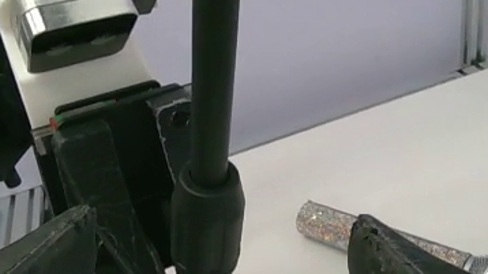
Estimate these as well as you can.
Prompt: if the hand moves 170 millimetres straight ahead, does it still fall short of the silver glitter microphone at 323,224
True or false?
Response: True.

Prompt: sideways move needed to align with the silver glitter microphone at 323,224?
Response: 103 millimetres to the right, approximately.

